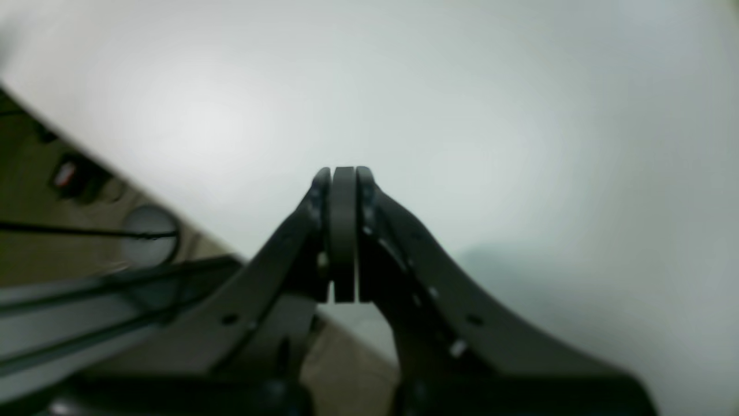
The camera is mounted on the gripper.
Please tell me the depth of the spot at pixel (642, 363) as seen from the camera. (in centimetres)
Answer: about 13.8 cm
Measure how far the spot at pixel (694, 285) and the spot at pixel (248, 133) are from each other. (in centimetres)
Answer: about 22.7 cm
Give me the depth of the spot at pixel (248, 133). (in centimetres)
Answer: about 17.8 cm
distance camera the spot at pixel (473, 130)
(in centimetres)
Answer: about 15.6 cm
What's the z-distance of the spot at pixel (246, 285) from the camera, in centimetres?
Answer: about 6.5 cm
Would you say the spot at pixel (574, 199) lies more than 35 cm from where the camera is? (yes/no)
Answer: no
